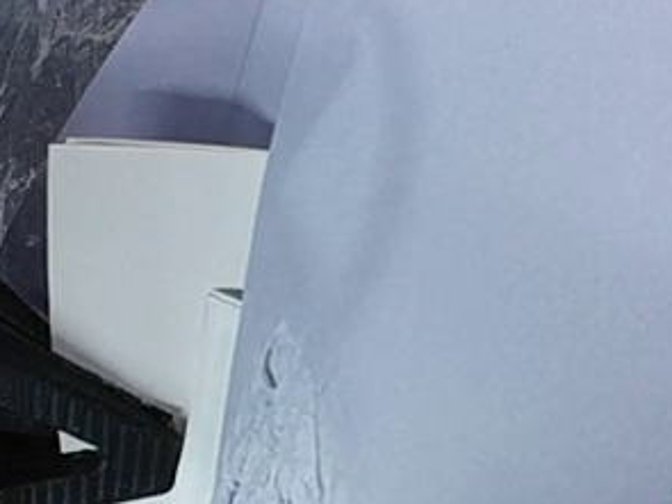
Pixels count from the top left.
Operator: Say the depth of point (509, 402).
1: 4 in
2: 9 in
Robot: 1
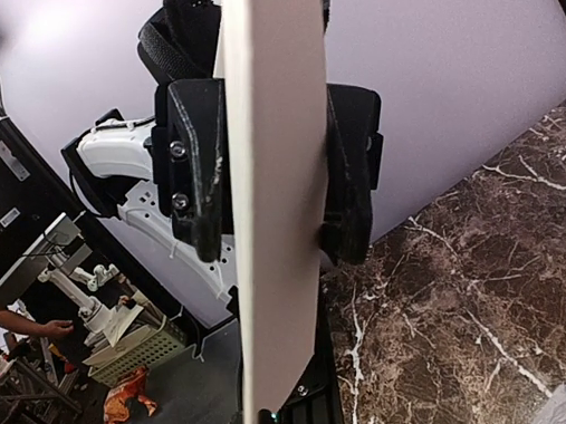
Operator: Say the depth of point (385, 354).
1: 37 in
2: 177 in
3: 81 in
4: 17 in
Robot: 4
